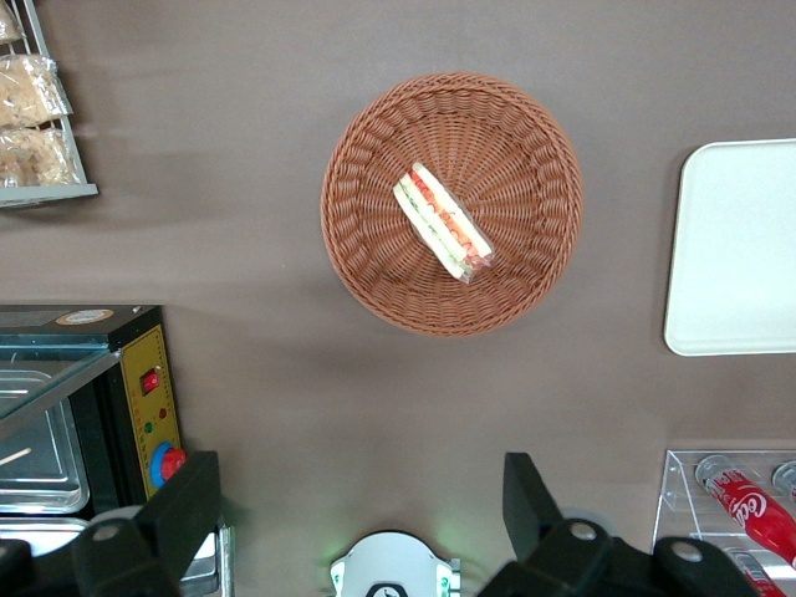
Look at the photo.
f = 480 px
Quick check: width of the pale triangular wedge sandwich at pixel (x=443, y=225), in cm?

About 5.1 cm.

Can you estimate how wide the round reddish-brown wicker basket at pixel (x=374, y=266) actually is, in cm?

About 29.3 cm.

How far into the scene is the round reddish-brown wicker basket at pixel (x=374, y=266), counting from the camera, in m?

About 0.604 m.

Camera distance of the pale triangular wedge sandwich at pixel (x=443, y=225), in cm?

About 51.2 cm.

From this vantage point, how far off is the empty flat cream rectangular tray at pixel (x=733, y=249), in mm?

About 593 mm.

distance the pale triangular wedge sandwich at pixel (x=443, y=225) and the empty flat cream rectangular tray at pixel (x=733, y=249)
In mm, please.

About 376 mm.

